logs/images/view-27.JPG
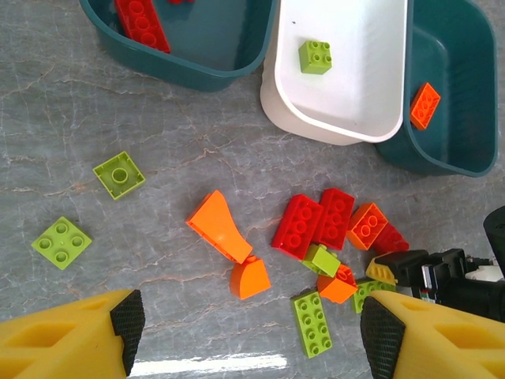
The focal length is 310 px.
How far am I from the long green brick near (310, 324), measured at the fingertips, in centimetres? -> That's about 26.7cm.
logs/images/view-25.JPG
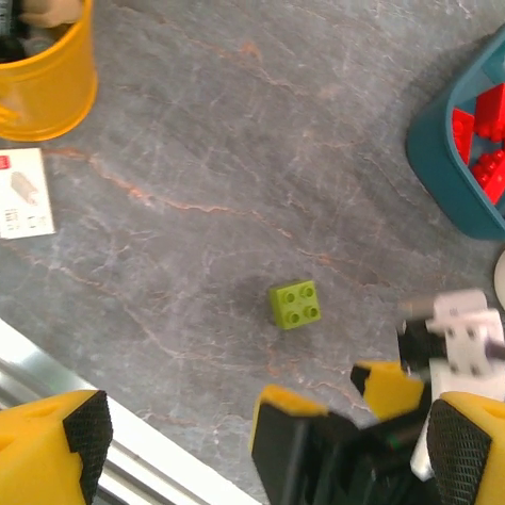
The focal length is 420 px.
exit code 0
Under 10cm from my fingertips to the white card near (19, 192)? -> No
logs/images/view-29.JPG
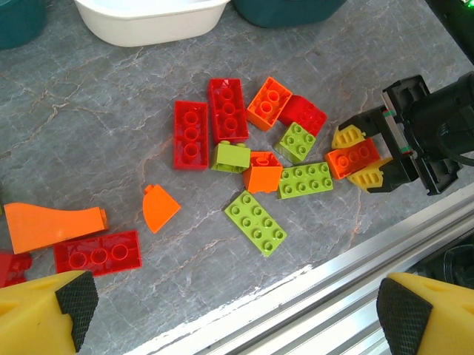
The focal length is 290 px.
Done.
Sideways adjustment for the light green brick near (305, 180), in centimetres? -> It comes to 7.3cm to the right.
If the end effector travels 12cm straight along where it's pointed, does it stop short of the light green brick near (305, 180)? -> Yes
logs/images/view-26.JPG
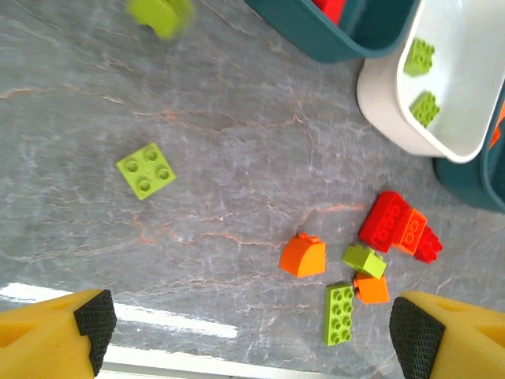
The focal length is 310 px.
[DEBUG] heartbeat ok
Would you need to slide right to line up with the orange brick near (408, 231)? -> Yes
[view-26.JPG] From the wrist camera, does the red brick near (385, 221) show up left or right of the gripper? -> The red brick near (385, 221)? right.
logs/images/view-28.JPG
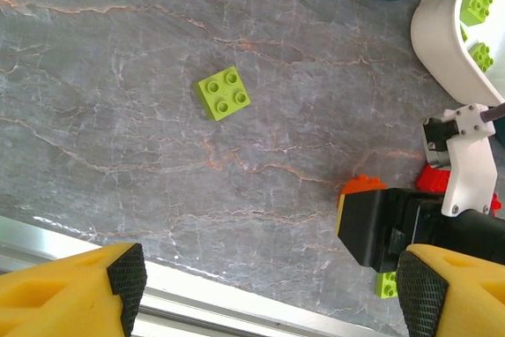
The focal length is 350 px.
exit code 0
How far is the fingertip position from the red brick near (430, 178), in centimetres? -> The gap is 32.7cm.
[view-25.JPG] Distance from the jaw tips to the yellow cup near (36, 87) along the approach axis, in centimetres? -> I'd say 15.0cm.
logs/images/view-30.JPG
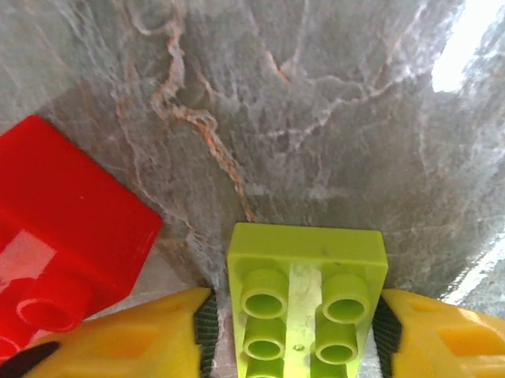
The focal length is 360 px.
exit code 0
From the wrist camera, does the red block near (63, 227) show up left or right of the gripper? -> Left.
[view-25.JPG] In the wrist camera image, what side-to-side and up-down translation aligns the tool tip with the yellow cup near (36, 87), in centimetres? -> Move 11.6cm to the left and 5.8cm up to align with the yellow cup near (36, 87).
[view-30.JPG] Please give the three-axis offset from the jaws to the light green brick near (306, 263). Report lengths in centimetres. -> Approximately 0.2cm to the right, 2.5cm up and 1.3cm back.
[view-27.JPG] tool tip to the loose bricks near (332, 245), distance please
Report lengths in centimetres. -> 26.2cm.
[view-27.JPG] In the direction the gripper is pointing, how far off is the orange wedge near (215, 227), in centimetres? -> Looks like 17.2cm.
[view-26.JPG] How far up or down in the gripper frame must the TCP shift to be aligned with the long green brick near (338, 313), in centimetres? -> Moving 19.6cm down aligns it.
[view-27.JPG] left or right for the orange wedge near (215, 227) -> That's left.
